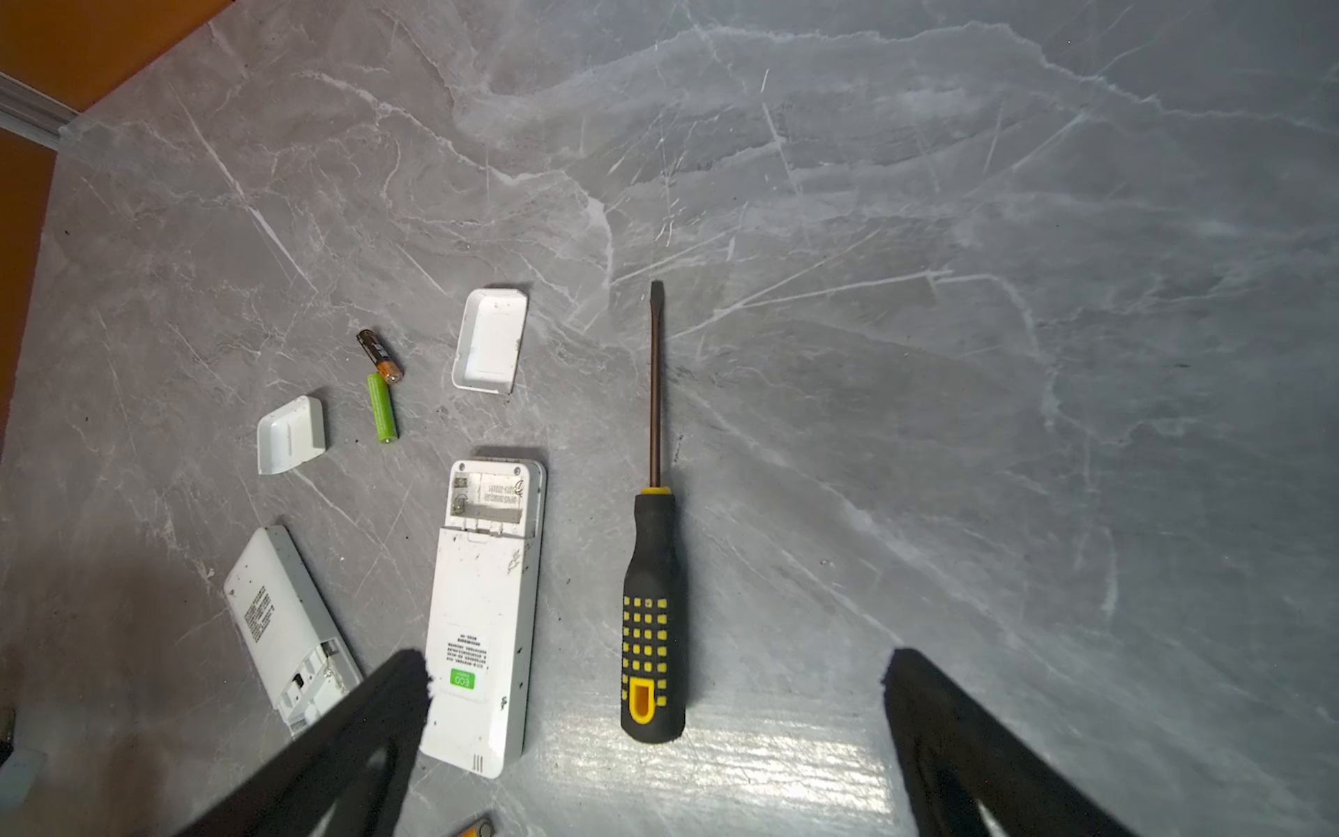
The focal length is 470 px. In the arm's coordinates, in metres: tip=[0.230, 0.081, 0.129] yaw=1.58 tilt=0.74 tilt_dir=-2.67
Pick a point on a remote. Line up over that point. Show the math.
Remote: pixel (485, 616)
Going straight down, the gripper lands at: (755, 579)
Offset right in the image ≈ -0.128 m
Offset up in the image ≈ -0.021 m
Image right, in the arm's axes = (cos(yaw), sin(yaw)) = (cos(1.58), sin(1.58)) = (-0.009, 1.000)
Image up, in the arm's axes = (-sin(yaw), cos(yaw)) = (-1.000, -0.009)
Move = offset right · image right + offset up · image up = -0.128 · (-0.009, 1.000) + (-0.021) · (-1.000, -0.009) = (0.022, -0.128) m
New position = tip + move = (0.230, 0.081) + (0.022, -0.128) = (0.252, -0.047) m
Distance to move = √(0.022² + (-0.128)²) = 0.130 m
Lined up already (within 0.02 m)? 0.130 ≥ 0.02, so no
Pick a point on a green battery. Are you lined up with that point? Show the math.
Green battery: pixel (382, 409)
Going straight down, the gripper lands at: (755, 579)
Offset right in the image ≈ -0.222 m
Offset up in the image ≈ 0.083 m
Image right, in the arm's axes = (cos(yaw), sin(yaw)) = (cos(1.58), sin(1.58)) = (-0.009, 1.000)
Image up, in the arm's axes = (-sin(yaw), cos(yaw)) = (-1.000, -0.009)
Move = offset right · image right + offset up · image up = -0.222 · (-0.009, 1.000) + 0.083 · (-1.000, -0.009) = (-0.081, -0.223) m
New position = tip + move = (0.230, 0.081) + (-0.081, -0.223) = (0.149, -0.142) m
Distance to move = √((-0.081)² + (-0.223)²) = 0.237 m
Lined up (within 0.02 m)? 0.237 ≥ 0.02, so no
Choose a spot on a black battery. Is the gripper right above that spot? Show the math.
Black battery: pixel (379, 354)
Going straight down, the gripper lands at: (755, 579)
Offset right in the image ≈ -0.229 m
Offset up in the image ≈ 0.116 m
Image right, in the arm's axes = (cos(yaw), sin(yaw)) = (cos(1.58), sin(1.58)) = (-0.009, 1.000)
Image up, in the arm's axes = (-sin(yaw), cos(yaw)) = (-1.000, -0.009)
Move = offset right · image right + offset up · image up = -0.229 · (-0.009, 1.000) + 0.116 · (-1.000, -0.009) = (-0.114, -0.230) m
New position = tip + move = (0.230, 0.081) + (-0.114, -0.230) = (0.116, -0.149) m
Distance to move = √((-0.114)² + (-0.230)²) = 0.257 m
Lined up (within 0.02 m)? 0.257 ≥ 0.02, so no
